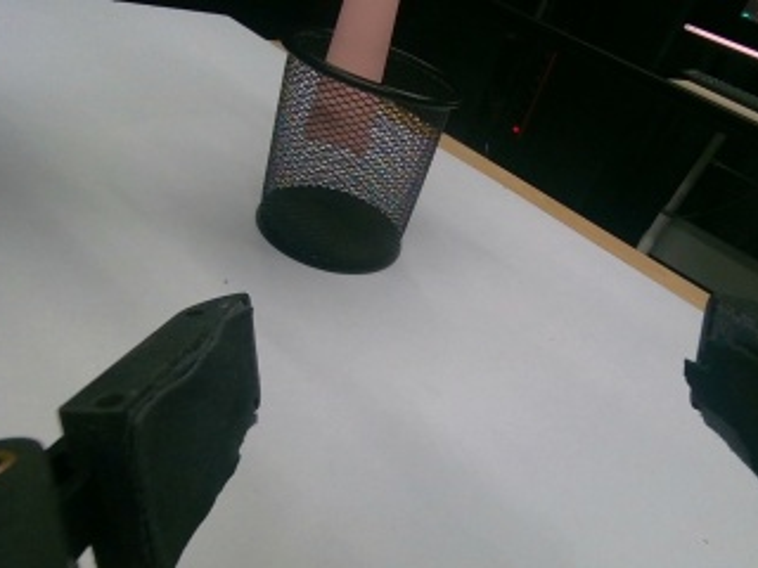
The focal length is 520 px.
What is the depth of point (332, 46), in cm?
26.3
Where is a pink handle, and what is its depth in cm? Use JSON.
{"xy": [361, 31], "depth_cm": 26.0}
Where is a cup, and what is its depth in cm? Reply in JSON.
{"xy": [347, 155], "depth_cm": 23.3}
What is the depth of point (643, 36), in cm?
144.3
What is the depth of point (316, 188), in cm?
24.2
